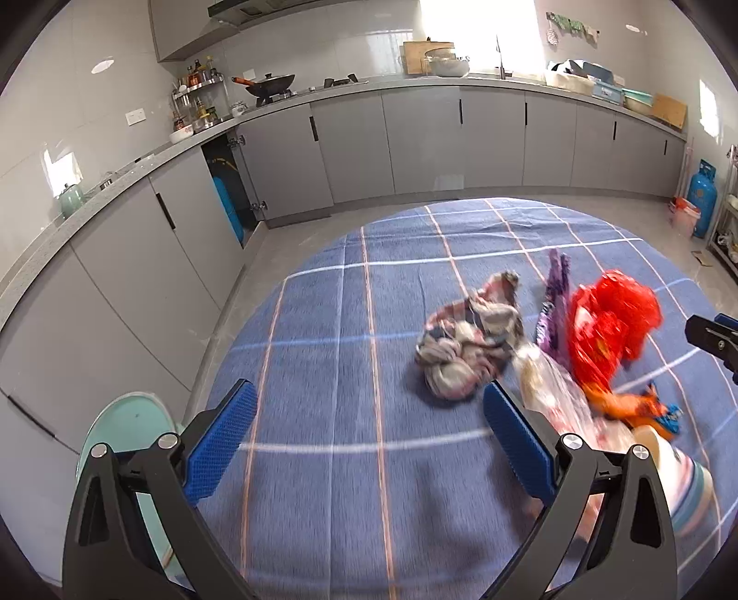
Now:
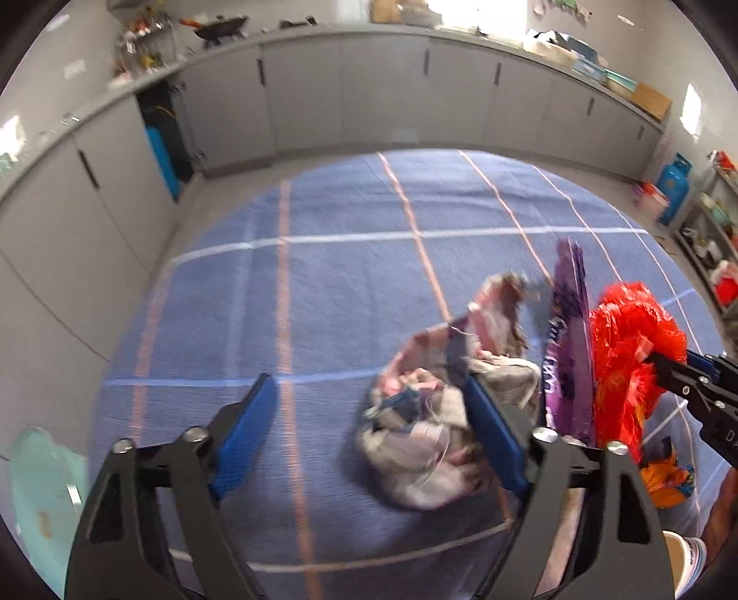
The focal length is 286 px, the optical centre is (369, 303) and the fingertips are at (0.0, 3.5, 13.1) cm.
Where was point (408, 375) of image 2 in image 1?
[438, 321]
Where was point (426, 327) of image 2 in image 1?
[452, 301]
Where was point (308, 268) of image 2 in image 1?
[383, 279]
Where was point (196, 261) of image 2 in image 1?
[303, 276]
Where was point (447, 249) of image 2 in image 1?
[471, 266]
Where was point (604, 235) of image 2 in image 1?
[595, 246]
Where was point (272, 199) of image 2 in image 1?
[354, 239]
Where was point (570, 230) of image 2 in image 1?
[565, 246]
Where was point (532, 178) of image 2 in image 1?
[538, 212]
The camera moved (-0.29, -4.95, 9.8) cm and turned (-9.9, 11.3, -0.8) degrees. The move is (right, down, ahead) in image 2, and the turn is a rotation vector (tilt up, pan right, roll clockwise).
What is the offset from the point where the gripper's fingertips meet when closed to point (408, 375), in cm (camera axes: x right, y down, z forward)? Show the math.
Same point in image 1: (438, 321)
Lens distortion: small
Corrected for the turn = (438, 321) rotated by (9.9, -11.3, 0.8) degrees = (380, 272)
Disparity in y = 272 − 375 = -103 px
Pixels from centre = 272 − 303 = -31 px
Depth = (focal length × move down − pixels from centre × move ahead) ÷ disparity = (286 × (-4.95) − (-31) × 9.8) ÷ (-103) = (-1415.7 − (-303.8)) ÷ (-103) = -1111.9 ÷ (-103) = 10.8 cm
Right of the camera = (x − centre x) × depth ÷ focal length = (408 − 369) × 10.8 ÷ 286 = 1.5 cm
Down from the camera = (y − centre y) × depth ÷ focal length = (375 − 303) × 10.8 ÷ 286 = 2.7 cm
Offset = (right, down, depth) − fingertips = (1.5, 2.7, 10.8) − (0.0, 3.5, 13.1) = (1.5, -0.8, -2.3) cm
Would the fingertips close on that exact spot? maybe
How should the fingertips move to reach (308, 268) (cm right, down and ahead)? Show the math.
Same point in image 1: (383, 279)
Lens distortion: small
Corrected for the turn = (383, 279) rotated by (9.9, -11.3, 0.8) degrees = (326, 227)
Disparity in y = 227 − 268 = -41 px
Pixels from centre = 227 − 303 = -76 px
Depth = (focal length × move down − pixels from centre × move ahead) ÷ disparity = (286 × (-4.95) − (-76) × 9.8) ÷ (-41) = (-1415.7 − (-744.8)) ÷ (-41) = -670.9 ÷ (-41) = 16.4 cm
Right of the camera = (x − centre x) × depth ÷ focal length = (308 − 369) × 16.4 ÷ 286 = -3.5 cm
Down from the camera = (y − centre y) × depth ÷ focal length = (268 − 303) × 16.4 ÷ 286 = -2.0 cm
Offset = (right, down, depth) − fingertips = (-3.5, -2.0, 16.4) − (0.0, 3.5, 13.1) = (-3.5, -5.5, 3.3) cm
Would the fingertips close on that exact spot? no
